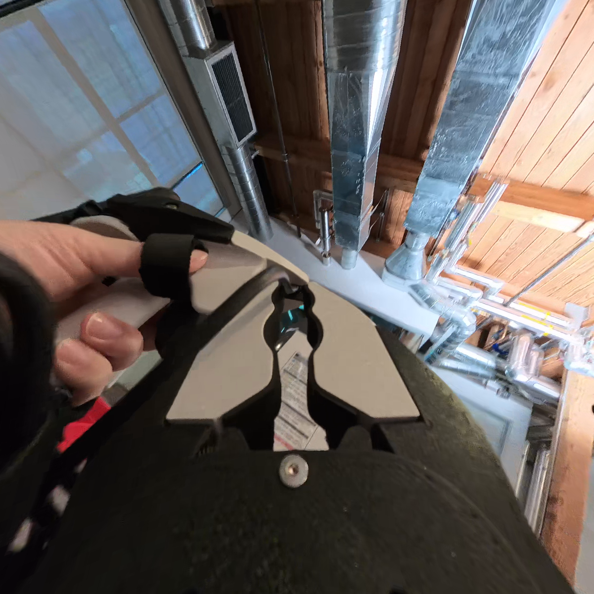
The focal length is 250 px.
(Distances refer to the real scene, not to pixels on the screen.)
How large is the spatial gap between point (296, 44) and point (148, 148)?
1.774m

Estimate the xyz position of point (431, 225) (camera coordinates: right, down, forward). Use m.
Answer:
(1.161, -0.620, 2.147)

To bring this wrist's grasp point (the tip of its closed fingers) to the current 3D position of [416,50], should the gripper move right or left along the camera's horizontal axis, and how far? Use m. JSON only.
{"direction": "right", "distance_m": 0.871}

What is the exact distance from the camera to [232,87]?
2136 mm

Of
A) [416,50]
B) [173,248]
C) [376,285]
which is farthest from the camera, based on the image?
[376,285]

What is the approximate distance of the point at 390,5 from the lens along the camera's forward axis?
4.123 ft

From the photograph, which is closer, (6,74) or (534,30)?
(534,30)

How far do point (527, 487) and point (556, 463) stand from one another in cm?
194.1

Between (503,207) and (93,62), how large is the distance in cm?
357.4

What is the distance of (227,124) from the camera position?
7.469ft

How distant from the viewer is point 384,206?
2.998 m

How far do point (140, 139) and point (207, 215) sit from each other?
3278 mm

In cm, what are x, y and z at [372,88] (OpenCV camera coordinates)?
(46.4, -127.0, 152.1)

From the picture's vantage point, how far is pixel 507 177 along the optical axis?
2.115 meters

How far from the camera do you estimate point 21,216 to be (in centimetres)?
208.2

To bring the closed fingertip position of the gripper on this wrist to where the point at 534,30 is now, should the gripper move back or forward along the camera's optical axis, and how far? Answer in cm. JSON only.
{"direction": "forward", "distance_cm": 95.7}

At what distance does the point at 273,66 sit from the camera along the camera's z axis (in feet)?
8.121

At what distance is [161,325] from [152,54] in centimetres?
336.8

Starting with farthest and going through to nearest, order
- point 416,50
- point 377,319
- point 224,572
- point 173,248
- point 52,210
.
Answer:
point 377,319 → point 52,210 → point 416,50 → point 173,248 → point 224,572

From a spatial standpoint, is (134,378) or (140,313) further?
(134,378)

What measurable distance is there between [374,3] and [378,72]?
284 mm

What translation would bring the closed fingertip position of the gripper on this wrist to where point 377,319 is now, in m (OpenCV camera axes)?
(1.341, 0.376, 4.012)

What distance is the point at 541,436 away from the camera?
10.852ft

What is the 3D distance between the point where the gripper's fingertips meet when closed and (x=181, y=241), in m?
0.064

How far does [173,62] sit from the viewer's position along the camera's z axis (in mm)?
2416

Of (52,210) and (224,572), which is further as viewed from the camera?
(52,210)

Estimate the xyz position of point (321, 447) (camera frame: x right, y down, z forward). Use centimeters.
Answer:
(4.4, 26.7, 44.3)
